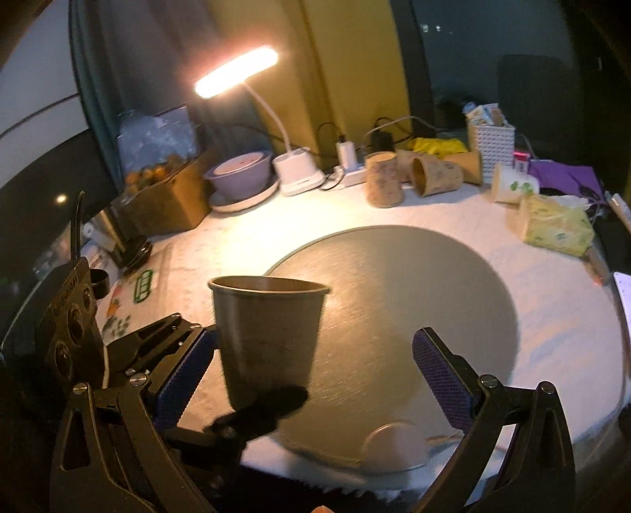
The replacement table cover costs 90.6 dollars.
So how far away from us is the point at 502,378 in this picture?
14.3 centimeters

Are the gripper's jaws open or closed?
They are open.

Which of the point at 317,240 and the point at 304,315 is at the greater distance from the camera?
the point at 317,240

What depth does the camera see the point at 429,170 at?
35.2 centimeters

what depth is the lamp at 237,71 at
30.6 centimeters

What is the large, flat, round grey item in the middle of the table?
It looks like a round turntable or glass disc lying on the table.

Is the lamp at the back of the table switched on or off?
The lamp is switched on.

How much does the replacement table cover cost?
The replacement table cover costs 90.6 dollars.

